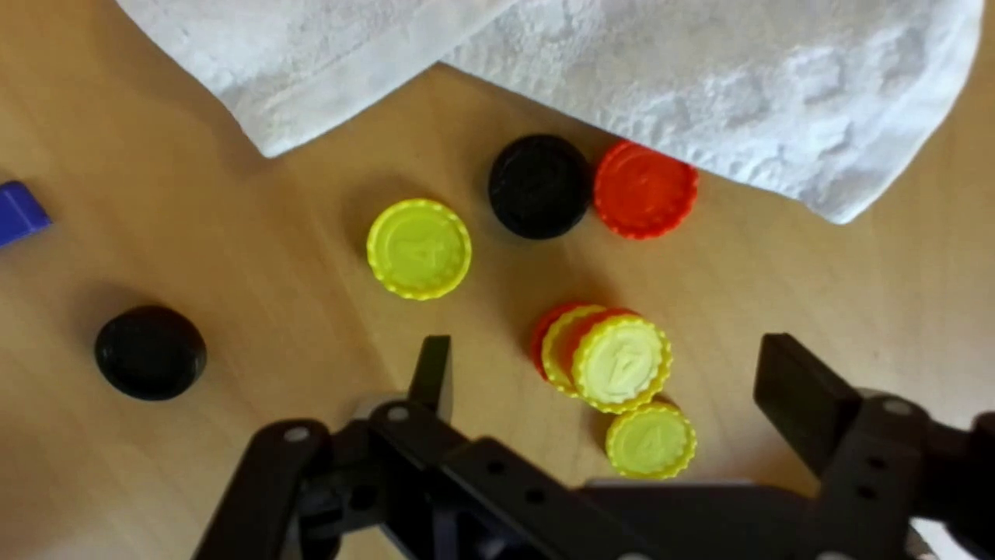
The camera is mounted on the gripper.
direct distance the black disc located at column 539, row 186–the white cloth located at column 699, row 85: 5 centimeters
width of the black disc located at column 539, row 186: 3 centimeters
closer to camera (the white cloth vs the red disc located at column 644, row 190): the white cloth
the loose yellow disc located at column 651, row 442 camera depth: 20 centimeters
